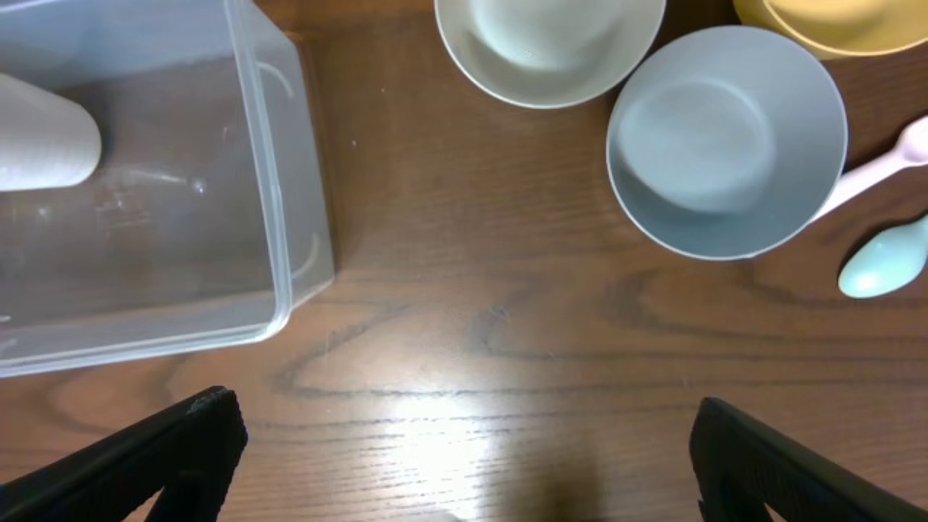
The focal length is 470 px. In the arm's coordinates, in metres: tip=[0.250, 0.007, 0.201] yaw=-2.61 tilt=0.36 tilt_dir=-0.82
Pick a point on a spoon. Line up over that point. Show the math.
Spoon: pixel (885, 267)
Where the gripper would land: (488, 288)
Error right in the image: about 0.234 m
Error up in the image: about 0.019 m
Image right, in the arm's axes = (cos(yaw), sin(yaw)) = (cos(-2.61), sin(-2.61)) = (-0.862, -0.507)
Image up, in the arm's axes = (-sin(yaw), cos(yaw)) = (0.507, -0.862)
Move = error right * image right + error up * image up = 0.234 * (-0.862, -0.507) + 0.019 * (0.507, -0.862) = (-0.192, -0.135) m
New position = tip + move = (0.250, 0.007) + (-0.192, -0.135) = (0.058, -0.128) m
Distance to move = sqrt((-0.192)^2 + (-0.135)^2) = 0.235 m
Lined up before the move (within 0.02 m)? 0.235 >= 0.02, so no
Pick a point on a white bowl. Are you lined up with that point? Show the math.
White bowl: pixel (545, 51)
Where the gripper would land: (488, 288)
Error right in the image: about 0.033 m
Error up in the image: about 0.149 m
Image right, in the arm's axes = (cos(yaw), sin(yaw)) = (cos(-2.61), sin(-2.61)) = (-0.862, -0.507)
Image up, in the arm's axes = (-sin(yaw), cos(yaw)) = (0.507, -0.862)
Move = error right * image right + error up * image up = 0.033 * (-0.862, -0.507) + 0.149 * (0.507, -0.862) = (0.047, -0.145) m
New position = tip + move = (0.250, 0.007) + (0.047, -0.145) = (0.297, -0.138) m
Distance to move = sqrt(0.047^2 + (-0.145)^2) = 0.152 m
Lined up (within 0.02 m)? 0.152 >= 0.02, so no
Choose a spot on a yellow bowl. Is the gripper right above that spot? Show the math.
Yellow bowl: pixel (843, 28)
Where the gripper would land: (488, 288)
Error right in the image: about 0.204 m
Error up in the image: about 0.158 m
Image right, in the arm's axes = (cos(yaw), sin(yaw)) = (cos(-2.61), sin(-2.61)) = (-0.862, -0.507)
Image up, in the arm's axes = (-sin(yaw), cos(yaw)) = (0.507, -0.862)
Move = error right * image right + error up * image up = 0.204 * (-0.862, -0.507) + 0.158 * (0.507, -0.862) = (-0.096, -0.240) m
New position = tip + move = (0.250, 0.007) + (-0.096, -0.240) = (0.154, -0.233) m
Distance to move = sqrt((-0.096)^2 + (-0.240)^2) = 0.258 m
Lined up (within 0.02 m)? 0.258 >= 0.02, so no
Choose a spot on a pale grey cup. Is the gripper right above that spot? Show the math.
Pale grey cup: pixel (727, 142)
Where the gripper would land: (488, 288)
Error right in the image: about 0.144 m
Error up in the image: about 0.093 m
Image right, in the arm's axes = (cos(yaw), sin(yaw)) = (cos(-2.61), sin(-2.61)) = (-0.862, -0.507)
Image up, in the arm's axes = (-sin(yaw), cos(yaw)) = (0.507, -0.862)
Move = error right * image right + error up * image up = 0.144 * (-0.862, -0.507) + 0.093 * (0.507, -0.862) = (-0.077, -0.153) m
New position = tip + move = (0.250, 0.007) + (-0.077, -0.153) = (0.173, -0.146) m
Distance to move = sqrt((-0.077)^2 + (-0.153)^2) = 0.171 m
Lined up (within 0.02 m)? 0.171 >= 0.02, so no
